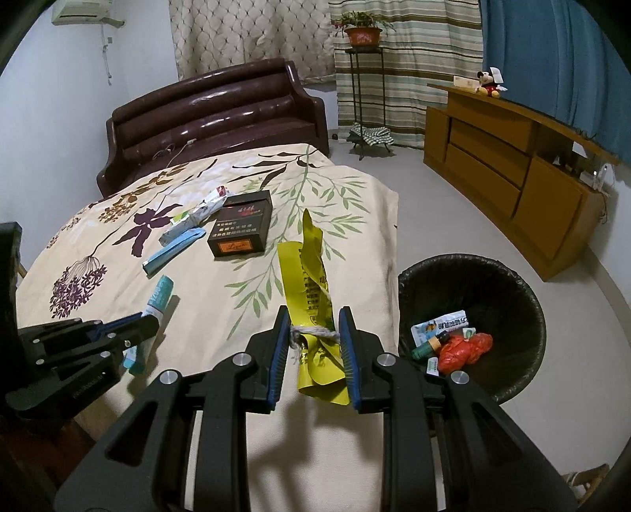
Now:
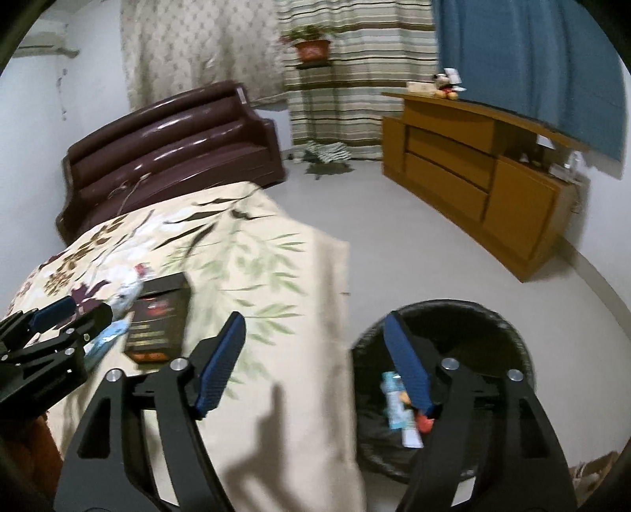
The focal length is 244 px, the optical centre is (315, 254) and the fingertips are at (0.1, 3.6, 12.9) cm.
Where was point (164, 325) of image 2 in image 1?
[252, 221]
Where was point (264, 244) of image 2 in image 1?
[333, 181]
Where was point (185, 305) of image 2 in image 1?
[270, 213]
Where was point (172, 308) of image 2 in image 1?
[259, 211]
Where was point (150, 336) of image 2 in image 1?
[237, 228]
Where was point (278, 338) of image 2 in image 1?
[349, 234]
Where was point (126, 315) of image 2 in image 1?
[205, 224]
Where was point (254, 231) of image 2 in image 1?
[322, 173]
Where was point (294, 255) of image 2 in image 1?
[358, 189]
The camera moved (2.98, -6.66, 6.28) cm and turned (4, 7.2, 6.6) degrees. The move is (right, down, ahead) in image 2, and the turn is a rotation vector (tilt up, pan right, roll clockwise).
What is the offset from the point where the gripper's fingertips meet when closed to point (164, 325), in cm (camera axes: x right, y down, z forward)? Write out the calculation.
In image 1: (252, 221)
Lens distortion: too large to triangulate
Depth ≈ 16.6 cm
Right of the camera ≈ -12.4 cm
Down from the camera ≈ 5.8 cm
From the fingertips = (right, down, depth) - fingertips = (-12.4, 5.8, 16.6) - (0.1, 3.6, 12.9) = (-12.5, 2.2, 3.7) cm
Between the fingers? no
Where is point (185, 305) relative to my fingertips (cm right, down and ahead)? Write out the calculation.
In image 1: (270, 213)
Lens distortion: too large to triangulate
Depth ≈ 19.8 cm
Right of the camera ≈ -12.0 cm
Down from the camera ≈ 4.7 cm
From the fingertips = (right, down, depth) - fingertips = (-12.0, 4.7, 19.8) - (0.1, 3.6, 12.9) = (-12.1, 1.1, 6.9) cm
Between the fingers? no
